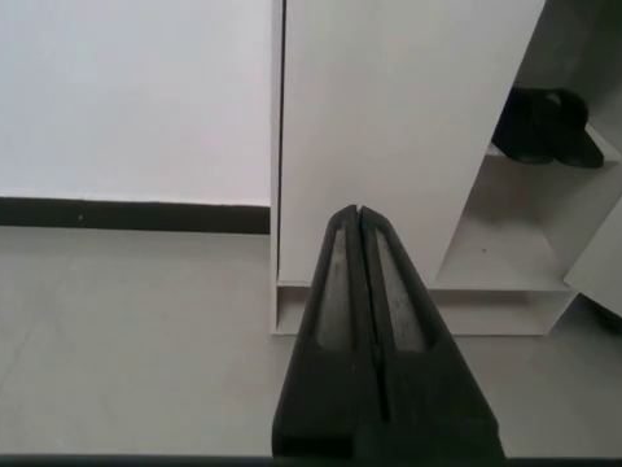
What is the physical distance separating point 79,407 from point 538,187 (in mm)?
776

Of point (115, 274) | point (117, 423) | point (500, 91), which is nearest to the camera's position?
point (500, 91)

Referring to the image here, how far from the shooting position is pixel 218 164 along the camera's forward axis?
739 mm

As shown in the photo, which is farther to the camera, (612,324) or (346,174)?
(612,324)

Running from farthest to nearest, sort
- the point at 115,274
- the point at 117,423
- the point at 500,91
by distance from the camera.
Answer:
1. the point at 115,274
2. the point at 117,423
3. the point at 500,91

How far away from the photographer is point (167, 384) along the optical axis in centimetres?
60.8

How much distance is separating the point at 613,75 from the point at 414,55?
0.344m

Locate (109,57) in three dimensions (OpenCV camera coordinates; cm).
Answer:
(-29.5, -25.8, 62.8)

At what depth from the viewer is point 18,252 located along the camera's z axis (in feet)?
2.469

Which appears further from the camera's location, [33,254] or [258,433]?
[33,254]

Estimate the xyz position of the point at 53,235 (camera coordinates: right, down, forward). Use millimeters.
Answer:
(-470, 4, 781)

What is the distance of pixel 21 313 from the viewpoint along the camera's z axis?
0.674 meters

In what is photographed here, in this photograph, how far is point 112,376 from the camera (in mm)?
611

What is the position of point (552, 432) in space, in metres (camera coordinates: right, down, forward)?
(0.360, 0.296, 0.610)

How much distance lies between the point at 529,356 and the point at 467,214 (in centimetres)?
26.1

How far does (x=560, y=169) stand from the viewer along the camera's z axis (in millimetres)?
643

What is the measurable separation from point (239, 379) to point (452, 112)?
46.4cm

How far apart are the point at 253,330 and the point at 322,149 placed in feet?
1.148

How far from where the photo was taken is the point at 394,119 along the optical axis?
436mm

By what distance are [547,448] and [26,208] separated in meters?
0.934

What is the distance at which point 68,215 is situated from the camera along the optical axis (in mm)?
778

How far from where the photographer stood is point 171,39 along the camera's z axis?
61.5 cm
